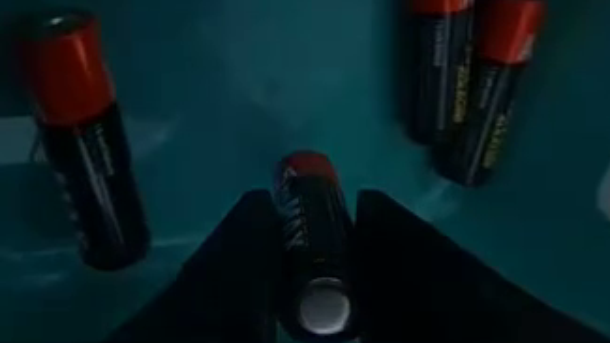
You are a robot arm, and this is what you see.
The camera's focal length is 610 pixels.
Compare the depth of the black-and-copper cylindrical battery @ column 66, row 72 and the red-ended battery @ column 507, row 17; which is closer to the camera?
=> the black-and-copper cylindrical battery
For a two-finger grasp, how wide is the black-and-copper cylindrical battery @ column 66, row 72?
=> 0.013 m
